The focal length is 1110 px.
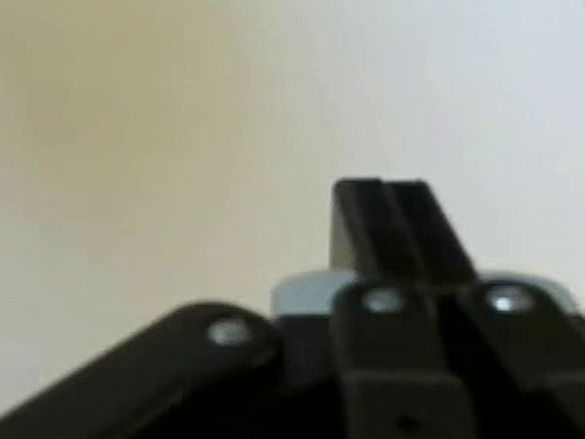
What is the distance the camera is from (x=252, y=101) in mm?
423

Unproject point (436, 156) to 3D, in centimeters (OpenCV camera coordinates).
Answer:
(5.6, -2.6, 44.5)

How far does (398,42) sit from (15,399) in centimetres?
20.2

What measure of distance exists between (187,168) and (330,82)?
0.213 feet

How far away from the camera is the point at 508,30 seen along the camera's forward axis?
44.1cm

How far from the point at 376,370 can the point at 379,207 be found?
0.051m

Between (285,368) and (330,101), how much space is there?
0.312m

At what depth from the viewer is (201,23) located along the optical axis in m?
0.413

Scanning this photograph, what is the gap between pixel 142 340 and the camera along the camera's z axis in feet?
0.395

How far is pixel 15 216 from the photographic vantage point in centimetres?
41.1

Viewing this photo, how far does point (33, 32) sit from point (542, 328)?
31.0cm

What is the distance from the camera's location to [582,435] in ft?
0.332

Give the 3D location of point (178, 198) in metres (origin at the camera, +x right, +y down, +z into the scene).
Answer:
(-0.044, -0.008, 0.424)

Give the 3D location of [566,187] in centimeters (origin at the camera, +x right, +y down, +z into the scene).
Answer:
(11.0, -1.4, 46.0)

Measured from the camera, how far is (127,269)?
0.425 metres

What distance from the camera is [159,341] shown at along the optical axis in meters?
0.120

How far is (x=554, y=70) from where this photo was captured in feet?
1.474
